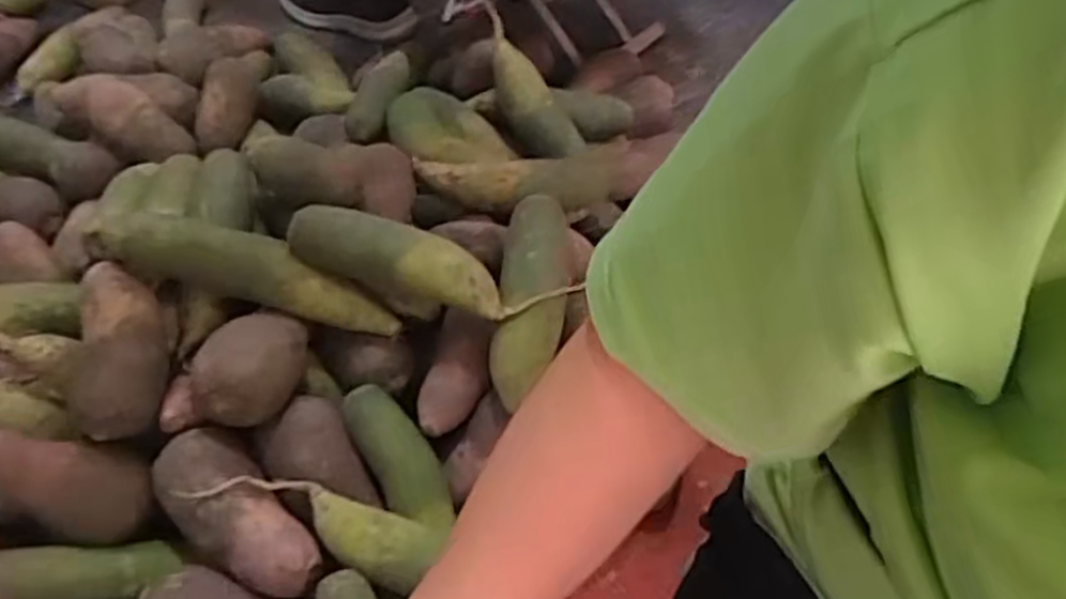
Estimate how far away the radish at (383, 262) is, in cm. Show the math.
Edge pixels: (287, 230), (498, 289)
Real span ≈ 18.5 cm
Span in pixels = √((498 - 287)² + (289 - 230)²) = 219 px
Focal length ≈ 850 px
Depth = focal length × real span / span in pixels = 850 × 18.5 / 219 = 71.8 cm
